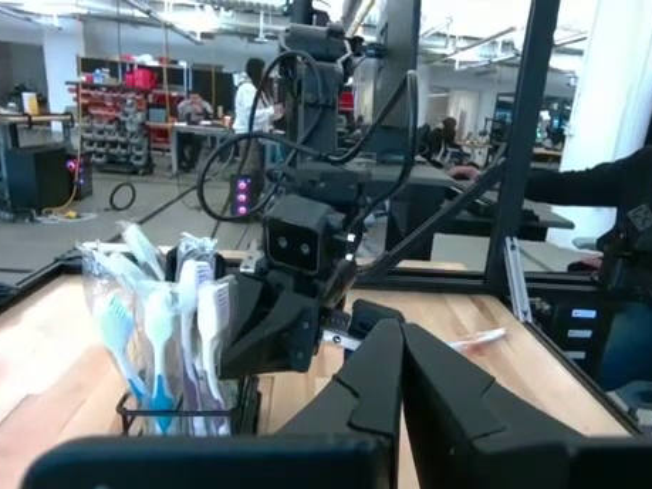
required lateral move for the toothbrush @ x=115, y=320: left
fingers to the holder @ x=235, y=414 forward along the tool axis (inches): 5.8
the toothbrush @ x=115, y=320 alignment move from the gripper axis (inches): left 5.4; down 2.2
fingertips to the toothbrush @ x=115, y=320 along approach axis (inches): 4.6
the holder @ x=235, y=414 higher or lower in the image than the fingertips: lower
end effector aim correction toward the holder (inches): left 3.5; down 5.5
